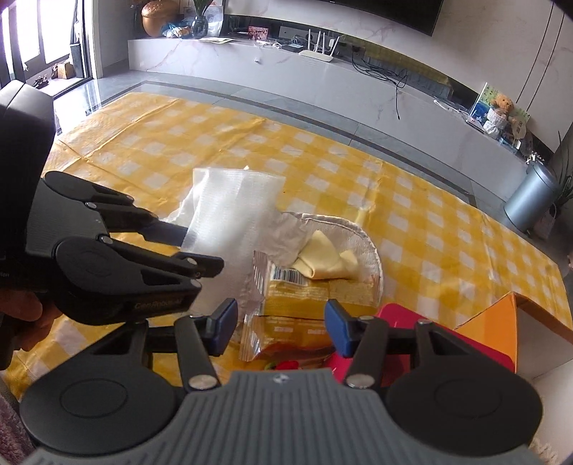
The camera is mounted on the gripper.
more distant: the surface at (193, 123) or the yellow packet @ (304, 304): surface at (193, 123)
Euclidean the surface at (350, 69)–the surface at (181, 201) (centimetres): 142.1
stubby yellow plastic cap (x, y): Not found
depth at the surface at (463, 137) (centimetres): 121.9
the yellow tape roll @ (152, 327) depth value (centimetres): Not in this picture
